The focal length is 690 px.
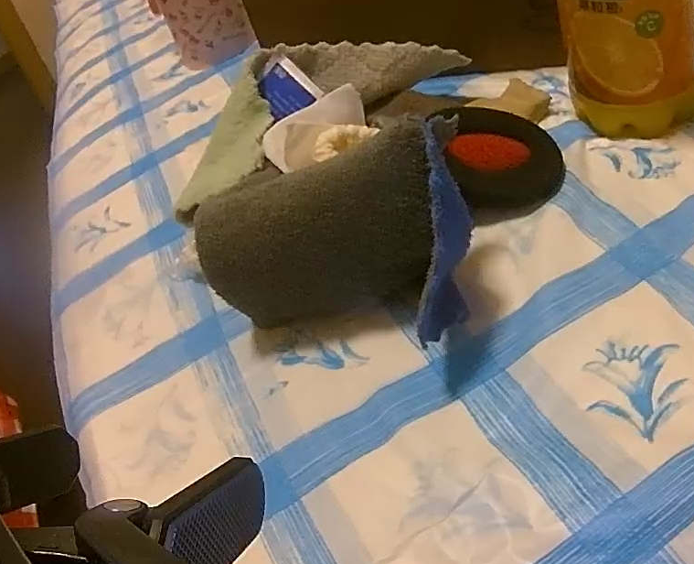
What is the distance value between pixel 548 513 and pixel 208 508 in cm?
18.2

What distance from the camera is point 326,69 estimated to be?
0.44 meters

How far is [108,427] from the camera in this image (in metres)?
0.38

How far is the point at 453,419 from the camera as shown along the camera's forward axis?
0.30m

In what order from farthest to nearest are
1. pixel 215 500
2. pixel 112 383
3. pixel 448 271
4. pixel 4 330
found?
pixel 4 330
pixel 112 383
pixel 448 271
pixel 215 500

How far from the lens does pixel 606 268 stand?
33.4 centimetres

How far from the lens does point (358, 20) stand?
1.614 ft

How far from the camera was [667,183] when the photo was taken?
0.36m

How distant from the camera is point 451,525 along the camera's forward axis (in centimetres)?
26.9

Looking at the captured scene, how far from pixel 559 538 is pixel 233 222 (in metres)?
0.21

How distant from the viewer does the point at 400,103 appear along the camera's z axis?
0.44 m

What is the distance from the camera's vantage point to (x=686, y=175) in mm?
363

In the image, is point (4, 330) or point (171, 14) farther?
point (4, 330)

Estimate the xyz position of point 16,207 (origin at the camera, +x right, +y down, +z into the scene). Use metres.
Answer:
(-1.008, -0.223, 1.891)

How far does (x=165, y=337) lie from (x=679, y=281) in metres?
0.30

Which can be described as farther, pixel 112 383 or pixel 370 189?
pixel 112 383

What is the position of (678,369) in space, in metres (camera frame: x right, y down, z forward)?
(0.148, 0.039, 0.280)

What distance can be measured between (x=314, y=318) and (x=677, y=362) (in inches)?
7.56

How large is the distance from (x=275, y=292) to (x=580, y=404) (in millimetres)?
157

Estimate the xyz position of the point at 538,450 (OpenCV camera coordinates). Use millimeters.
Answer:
(80, 72, 278)

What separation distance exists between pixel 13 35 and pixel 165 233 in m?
1.69

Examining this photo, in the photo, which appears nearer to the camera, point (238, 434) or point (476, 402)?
point (476, 402)

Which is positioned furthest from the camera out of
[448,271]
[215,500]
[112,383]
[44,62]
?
[44,62]
